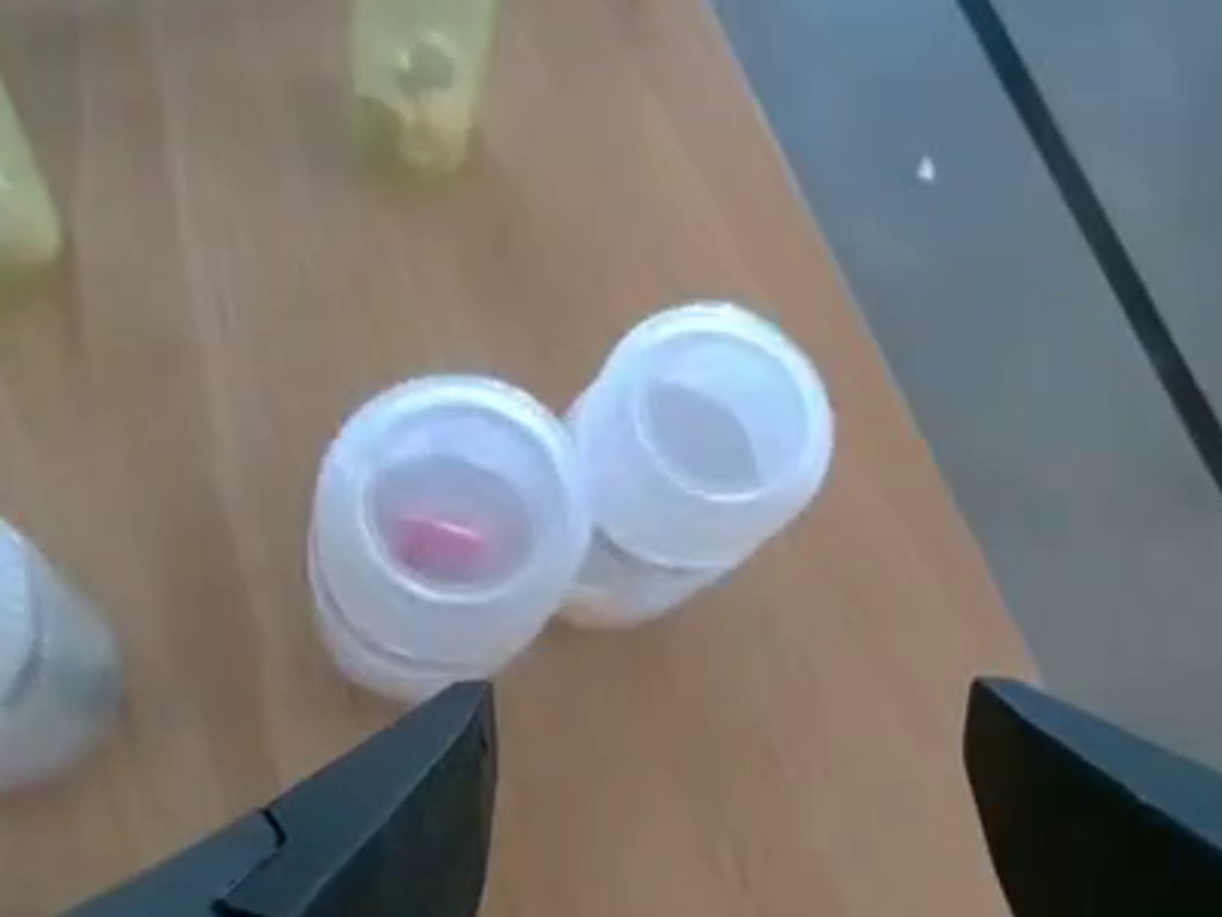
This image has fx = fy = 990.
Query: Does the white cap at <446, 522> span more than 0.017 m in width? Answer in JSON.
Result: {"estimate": true}
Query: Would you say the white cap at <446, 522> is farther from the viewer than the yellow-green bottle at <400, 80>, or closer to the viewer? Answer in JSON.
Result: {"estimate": "closer"}
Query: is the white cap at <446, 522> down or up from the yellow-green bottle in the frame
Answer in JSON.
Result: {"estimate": "down"}
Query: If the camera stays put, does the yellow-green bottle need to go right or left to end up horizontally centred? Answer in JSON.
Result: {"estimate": "right"}
